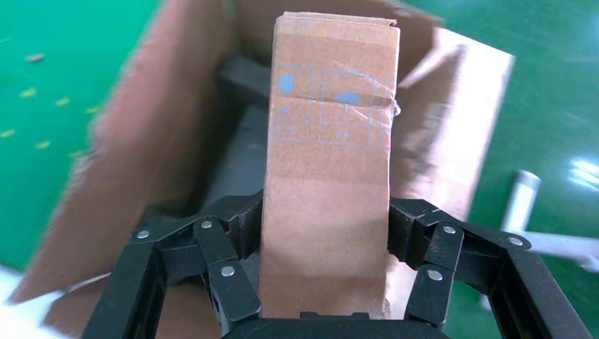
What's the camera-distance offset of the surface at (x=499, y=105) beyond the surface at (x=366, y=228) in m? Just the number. 0.420
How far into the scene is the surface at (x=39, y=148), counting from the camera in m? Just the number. 0.494
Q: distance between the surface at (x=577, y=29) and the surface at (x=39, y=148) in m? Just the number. 0.956
